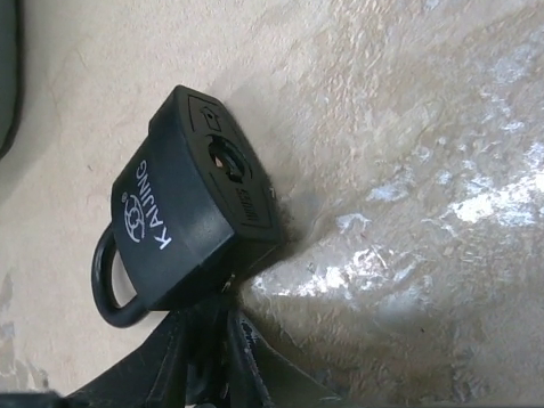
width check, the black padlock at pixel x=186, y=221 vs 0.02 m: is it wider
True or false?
true
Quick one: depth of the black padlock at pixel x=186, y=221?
124 mm
